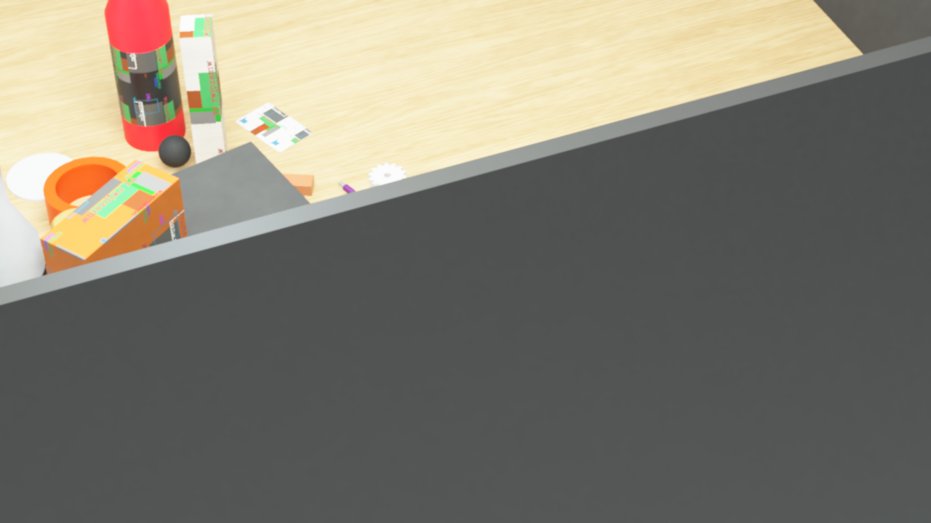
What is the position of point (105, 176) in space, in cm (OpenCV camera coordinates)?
(-42.8, -10.1, 237.0)

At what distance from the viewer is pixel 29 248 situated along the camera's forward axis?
6.676ft

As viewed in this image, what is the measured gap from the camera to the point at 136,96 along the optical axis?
7.855ft

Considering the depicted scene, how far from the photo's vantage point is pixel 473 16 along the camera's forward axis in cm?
265.1

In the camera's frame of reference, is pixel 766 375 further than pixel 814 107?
Yes

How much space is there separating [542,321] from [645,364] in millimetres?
146

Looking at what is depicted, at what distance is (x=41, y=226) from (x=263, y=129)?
30.6cm

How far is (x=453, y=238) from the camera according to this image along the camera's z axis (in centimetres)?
169.5

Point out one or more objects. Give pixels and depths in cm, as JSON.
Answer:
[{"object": "ball", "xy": [174, 151], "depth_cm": 240.0}, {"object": "card", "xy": [274, 127], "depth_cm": 248.2}]

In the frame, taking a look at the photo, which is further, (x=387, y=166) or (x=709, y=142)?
(x=387, y=166)

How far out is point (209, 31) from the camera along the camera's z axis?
7.535 ft

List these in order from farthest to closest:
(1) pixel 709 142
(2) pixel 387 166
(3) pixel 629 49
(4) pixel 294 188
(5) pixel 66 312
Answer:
1. (3) pixel 629 49
2. (2) pixel 387 166
3. (4) pixel 294 188
4. (1) pixel 709 142
5. (5) pixel 66 312

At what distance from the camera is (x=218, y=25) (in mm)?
2644

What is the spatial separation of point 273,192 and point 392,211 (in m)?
0.627

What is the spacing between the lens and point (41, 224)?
235.3 centimetres

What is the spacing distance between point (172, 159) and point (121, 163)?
0.069m

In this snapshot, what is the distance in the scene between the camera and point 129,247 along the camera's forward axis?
205.3 cm

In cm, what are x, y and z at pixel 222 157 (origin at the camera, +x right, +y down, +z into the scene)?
(-28.1, -12.0, 230.2)
